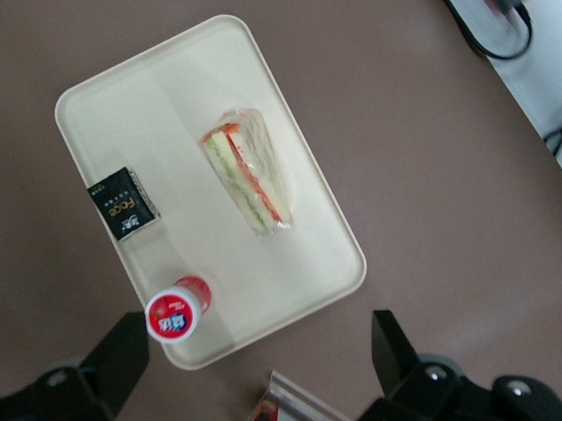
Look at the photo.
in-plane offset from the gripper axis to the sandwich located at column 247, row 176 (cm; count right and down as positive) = (-3.2, -3.0)
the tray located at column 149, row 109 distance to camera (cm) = 47.9
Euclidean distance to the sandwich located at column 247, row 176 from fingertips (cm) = 24.7
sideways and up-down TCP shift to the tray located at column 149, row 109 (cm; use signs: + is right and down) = (-16.5, -10.3)
